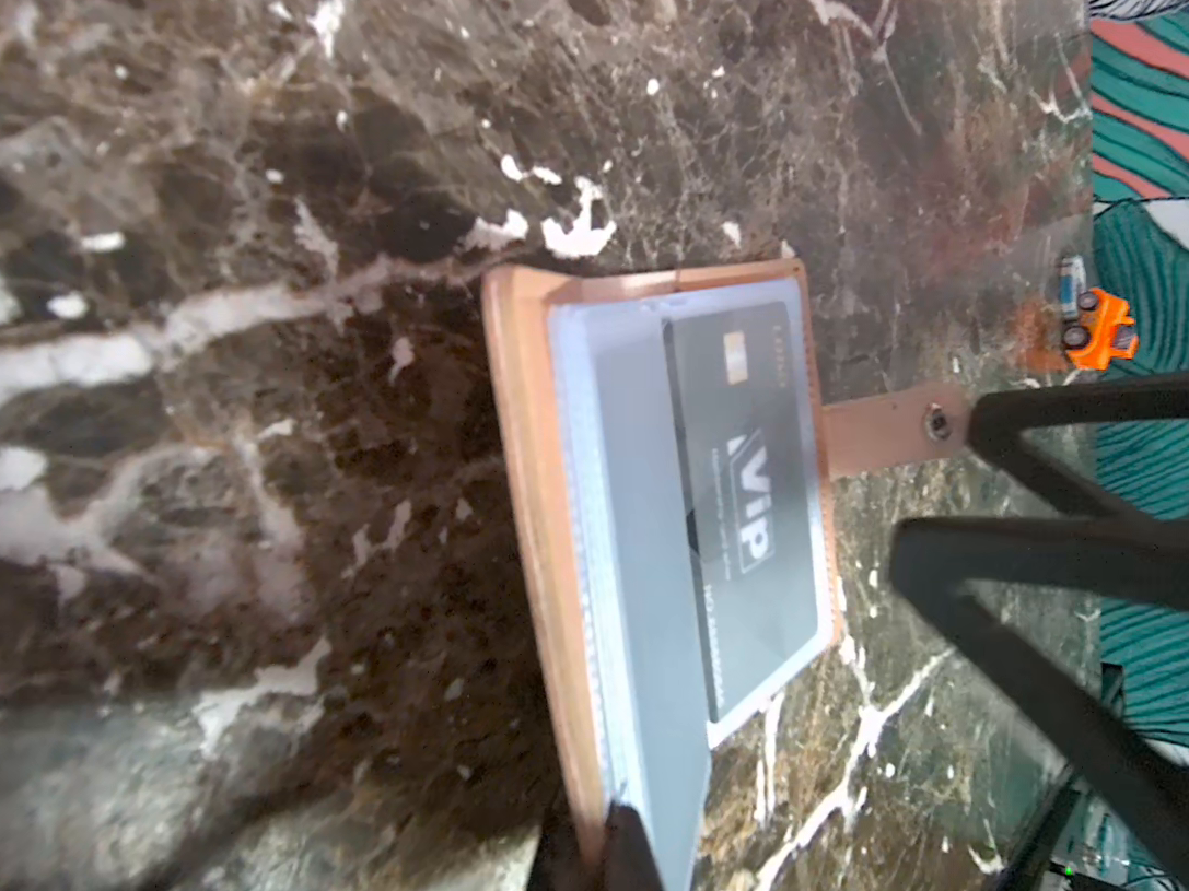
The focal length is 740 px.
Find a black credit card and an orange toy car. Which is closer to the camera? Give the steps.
Black credit card: pixel (724, 479), depth: about 15.8 cm
Orange toy car: pixel (1104, 332), depth: about 45.8 cm
Comparison: 15.8 < 45.8
Closer: black credit card
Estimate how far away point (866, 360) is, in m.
0.251
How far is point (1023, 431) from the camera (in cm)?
21.4
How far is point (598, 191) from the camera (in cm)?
15.2
